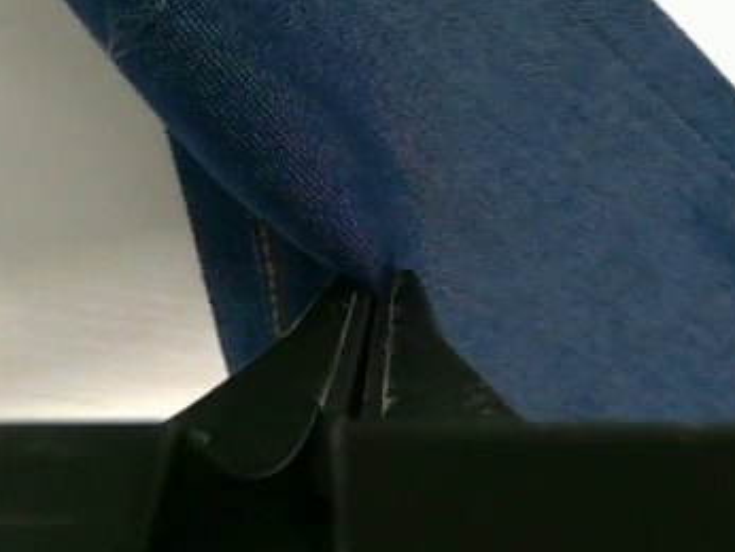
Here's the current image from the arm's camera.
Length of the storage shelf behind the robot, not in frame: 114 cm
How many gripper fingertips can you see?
There are two.

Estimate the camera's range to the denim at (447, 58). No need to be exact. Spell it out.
fifteen centimetres

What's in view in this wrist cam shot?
Blue denim fabric, a pale surface behind it, and the dark gripper jaws.

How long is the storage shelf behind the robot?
114 cm

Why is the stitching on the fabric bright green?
It isn't green, the visible stitching is orange-tan.

